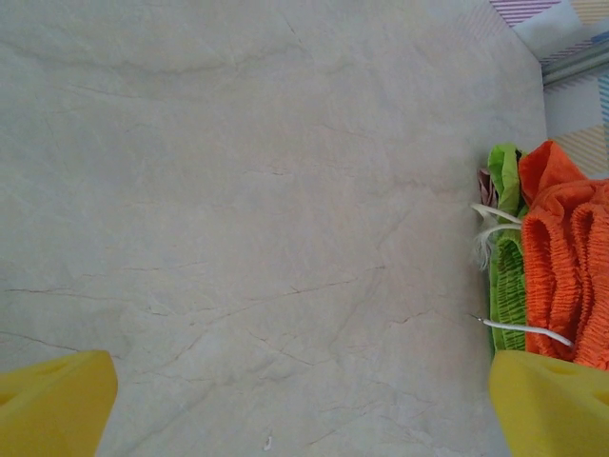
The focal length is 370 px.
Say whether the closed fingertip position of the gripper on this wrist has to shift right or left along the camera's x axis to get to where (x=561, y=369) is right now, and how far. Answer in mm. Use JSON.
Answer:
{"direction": "right", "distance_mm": 55}

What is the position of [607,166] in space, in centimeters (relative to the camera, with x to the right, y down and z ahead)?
(52.8, -10.9, 63.3)

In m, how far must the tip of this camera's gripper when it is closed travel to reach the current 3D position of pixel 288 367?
0.155

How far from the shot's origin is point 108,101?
0.608 feet

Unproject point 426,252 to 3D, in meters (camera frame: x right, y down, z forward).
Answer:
(0.123, 0.022, 0.360)

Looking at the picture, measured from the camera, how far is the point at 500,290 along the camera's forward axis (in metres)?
0.414

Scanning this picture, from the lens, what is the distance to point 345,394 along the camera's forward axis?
0.880 ft

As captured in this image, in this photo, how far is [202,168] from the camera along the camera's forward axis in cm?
21.5

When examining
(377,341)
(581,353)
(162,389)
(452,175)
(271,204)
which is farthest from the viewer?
(452,175)

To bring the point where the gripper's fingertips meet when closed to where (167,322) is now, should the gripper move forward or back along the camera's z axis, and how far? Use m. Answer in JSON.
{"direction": "forward", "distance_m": 0.099}

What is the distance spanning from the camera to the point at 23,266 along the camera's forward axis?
155mm

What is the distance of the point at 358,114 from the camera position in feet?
1.036

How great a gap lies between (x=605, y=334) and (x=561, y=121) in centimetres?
52.9

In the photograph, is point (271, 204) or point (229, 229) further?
point (271, 204)

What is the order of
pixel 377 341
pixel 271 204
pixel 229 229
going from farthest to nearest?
pixel 377 341 → pixel 271 204 → pixel 229 229

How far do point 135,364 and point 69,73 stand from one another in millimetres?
142

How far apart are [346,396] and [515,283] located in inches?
9.96

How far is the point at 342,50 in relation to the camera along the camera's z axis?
0.311m

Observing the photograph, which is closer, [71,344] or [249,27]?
[71,344]

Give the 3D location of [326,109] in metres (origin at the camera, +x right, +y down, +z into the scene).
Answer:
(0.022, -0.093, 0.290)

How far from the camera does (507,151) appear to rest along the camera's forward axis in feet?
1.412

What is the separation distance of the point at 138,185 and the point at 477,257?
0.378 metres

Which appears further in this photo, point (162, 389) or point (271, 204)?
point (271, 204)

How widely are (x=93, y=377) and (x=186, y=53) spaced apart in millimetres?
190

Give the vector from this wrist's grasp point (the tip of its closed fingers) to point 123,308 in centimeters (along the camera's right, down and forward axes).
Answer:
(-8.5, 0.3, 8.6)

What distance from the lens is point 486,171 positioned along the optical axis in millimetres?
452

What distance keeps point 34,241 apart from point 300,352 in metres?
0.162
